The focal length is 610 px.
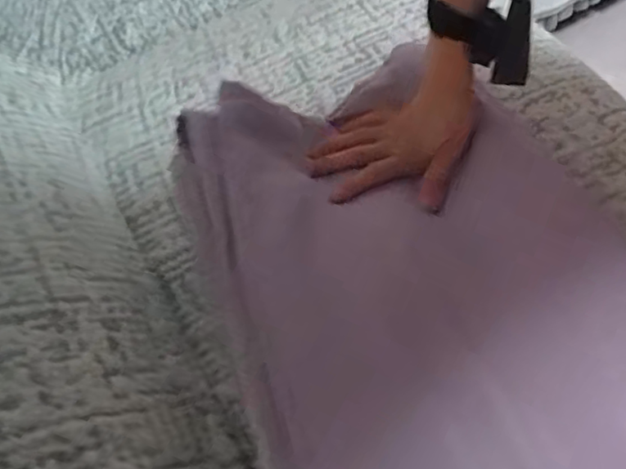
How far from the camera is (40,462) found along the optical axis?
39.1cm

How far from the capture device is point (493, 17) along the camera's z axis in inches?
17.27

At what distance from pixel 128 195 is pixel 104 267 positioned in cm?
13.5

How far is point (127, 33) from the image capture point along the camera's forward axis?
870 millimetres

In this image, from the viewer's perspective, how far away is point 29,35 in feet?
2.786

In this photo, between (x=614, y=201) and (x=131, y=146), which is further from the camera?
(x=131, y=146)

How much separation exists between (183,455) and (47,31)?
0.645 m

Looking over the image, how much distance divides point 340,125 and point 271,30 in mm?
236

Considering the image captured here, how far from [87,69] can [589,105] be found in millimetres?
633

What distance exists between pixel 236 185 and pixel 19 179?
19.5 cm

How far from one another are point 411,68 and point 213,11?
16.96 inches

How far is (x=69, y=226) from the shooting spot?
0.543 meters

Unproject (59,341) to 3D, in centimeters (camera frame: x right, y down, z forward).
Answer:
(-15.2, 6.1, 45.4)

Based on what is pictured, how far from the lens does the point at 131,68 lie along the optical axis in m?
0.799

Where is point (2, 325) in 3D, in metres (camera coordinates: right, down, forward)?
(-0.181, 0.048, 0.445)

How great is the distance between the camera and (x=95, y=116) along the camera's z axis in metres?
0.732

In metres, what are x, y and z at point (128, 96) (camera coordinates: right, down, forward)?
(-0.198, -0.163, 0.738)

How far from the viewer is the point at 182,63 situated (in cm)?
74.0

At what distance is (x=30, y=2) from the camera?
33.69 inches

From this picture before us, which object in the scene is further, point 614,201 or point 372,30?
point 372,30
